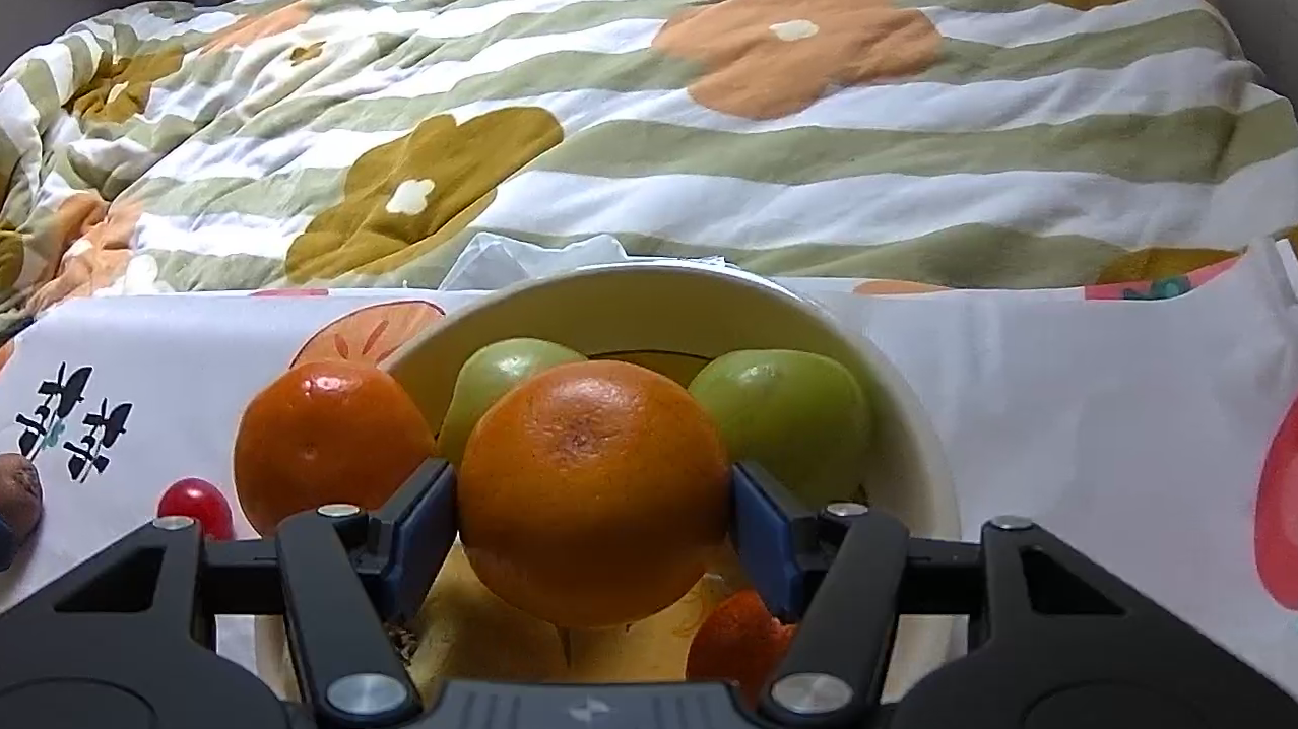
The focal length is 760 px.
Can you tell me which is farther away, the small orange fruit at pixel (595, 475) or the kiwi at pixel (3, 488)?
kiwi
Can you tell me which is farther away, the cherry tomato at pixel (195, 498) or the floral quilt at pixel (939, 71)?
floral quilt
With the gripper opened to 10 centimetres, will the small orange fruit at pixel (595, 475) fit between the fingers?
Yes
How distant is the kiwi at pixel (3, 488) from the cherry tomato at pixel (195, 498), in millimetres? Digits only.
148
